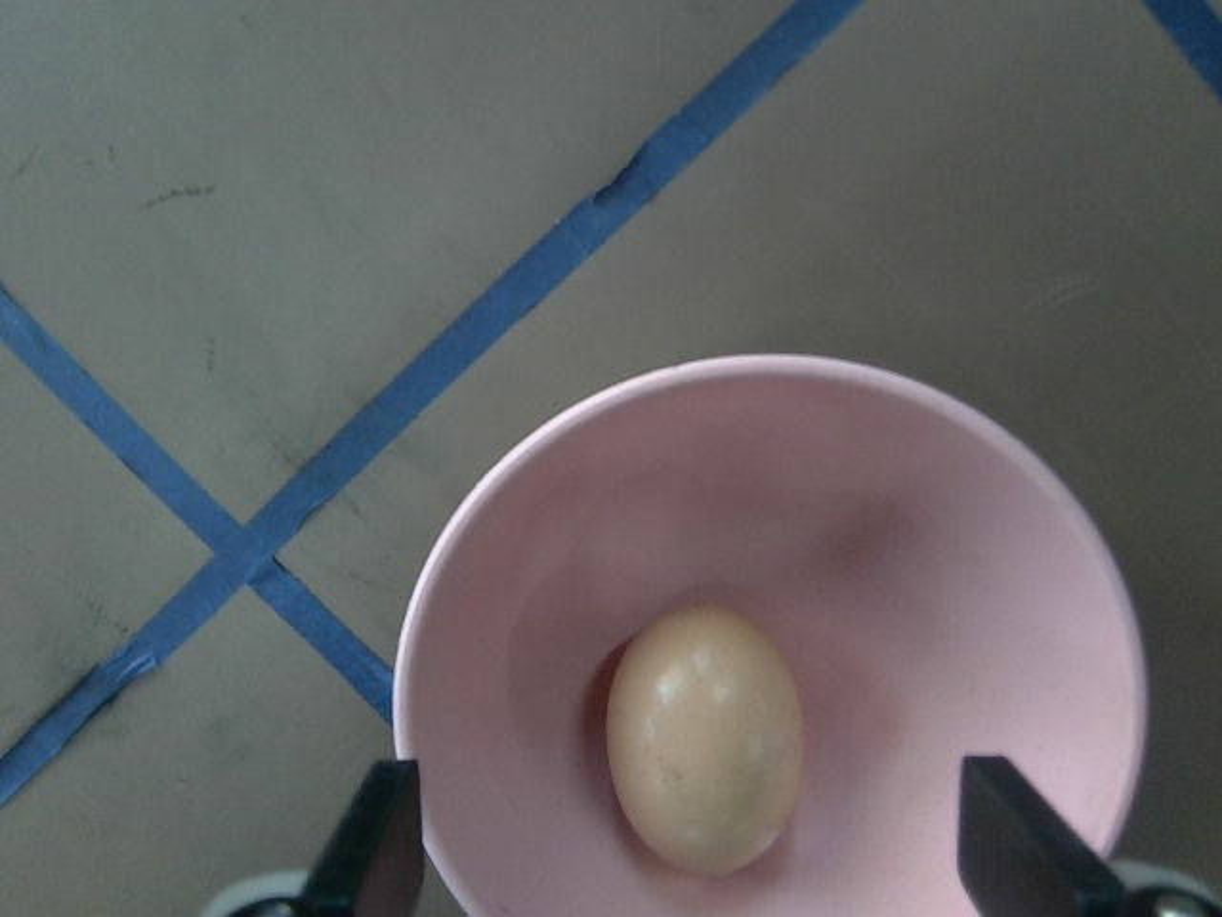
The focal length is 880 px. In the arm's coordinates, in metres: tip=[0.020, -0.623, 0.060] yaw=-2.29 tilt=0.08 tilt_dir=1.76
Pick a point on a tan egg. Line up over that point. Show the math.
Tan egg: pixel (701, 707)
Spot straight below the gripper: (681, 727)
Offset right in the picture ~ 0.004 m
Offset up in the picture ~ 0.003 m
Picture right, in the arm's axes = (cos(yaw), sin(yaw)) = (cos(-2.29), sin(-2.29)) = (-0.659, -0.752)
Picture up, in the arm's axes = (-sin(yaw), cos(yaw)) = (0.752, -0.659)
Move = offset right * picture right + offset up * picture up = 0.004 * (-0.659, -0.752) + 0.003 * (0.752, -0.659) = (0.000, -0.005) m
New position = tip + move = (0.020, -0.623) + (0.000, -0.005) = (0.020, -0.628) m
Length of the move = sqrt(0.000**2 + (-0.005)**2) = 0.005 m
Lined up before moving (within 0.02 m)? 0.005 < 0.02, so yes
